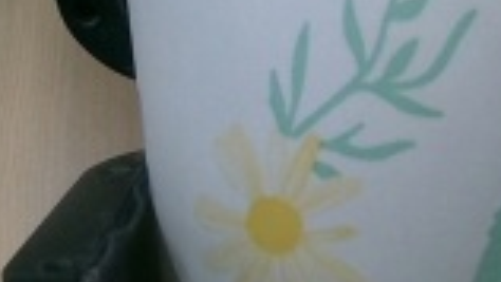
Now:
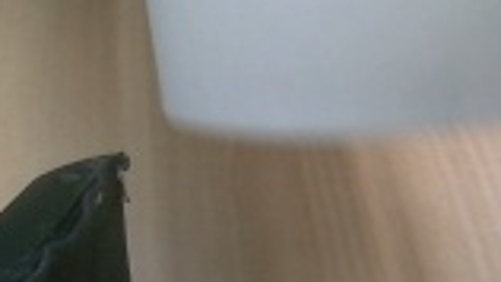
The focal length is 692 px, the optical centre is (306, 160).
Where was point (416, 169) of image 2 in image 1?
hidden
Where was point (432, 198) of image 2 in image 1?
hidden
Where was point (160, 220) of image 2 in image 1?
hidden
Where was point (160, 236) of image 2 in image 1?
hidden
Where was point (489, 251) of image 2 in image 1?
out of view
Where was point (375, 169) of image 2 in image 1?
hidden
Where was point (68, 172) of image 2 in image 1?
on the gripper
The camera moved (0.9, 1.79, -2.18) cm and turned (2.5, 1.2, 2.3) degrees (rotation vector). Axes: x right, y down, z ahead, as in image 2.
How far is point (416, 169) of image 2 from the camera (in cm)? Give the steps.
Same point in image 1: hidden, so can't triangulate
Estimated depth ≈ 20.6 cm
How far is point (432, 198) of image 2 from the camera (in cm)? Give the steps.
Same point in image 1: hidden, so can't triangulate
Estimated depth ≈ 20.0 cm
